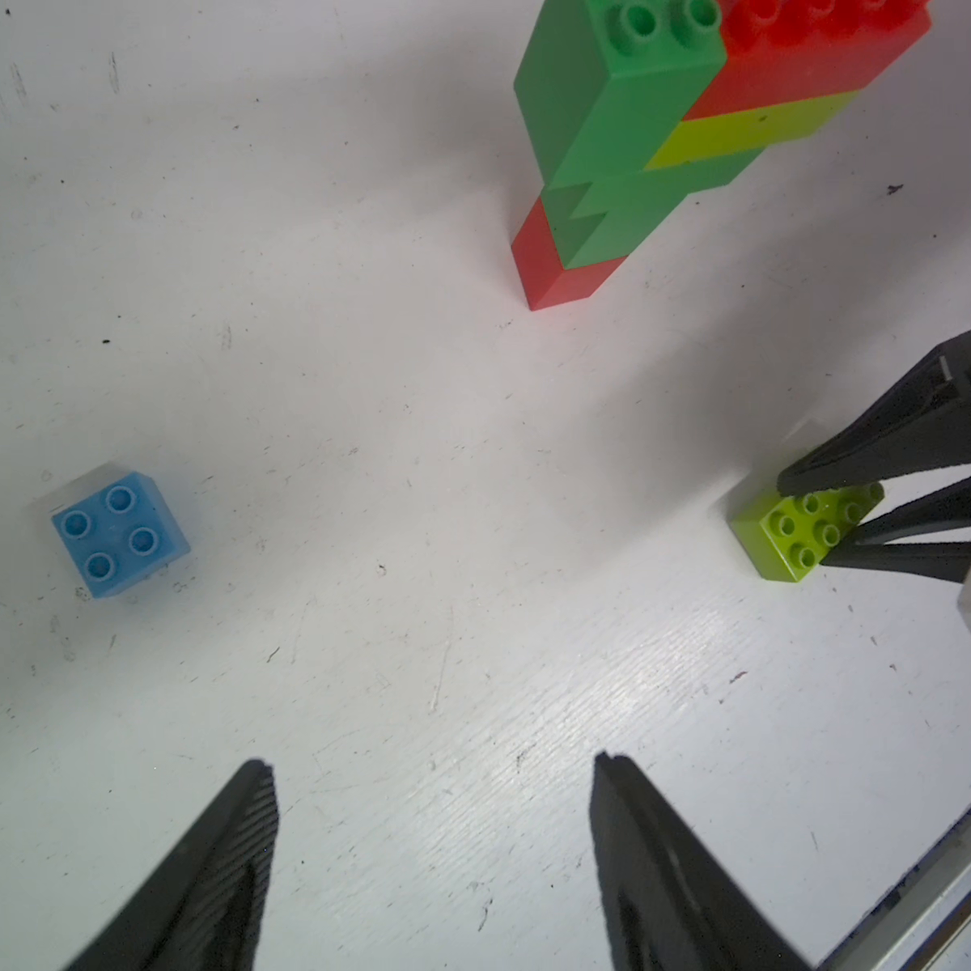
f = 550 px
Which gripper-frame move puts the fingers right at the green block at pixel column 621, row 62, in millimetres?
Right: 40 mm / up: 110 mm / forward: 84 mm.

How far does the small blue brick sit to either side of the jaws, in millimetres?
Left: 115 mm.

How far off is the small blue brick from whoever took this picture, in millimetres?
195 mm.

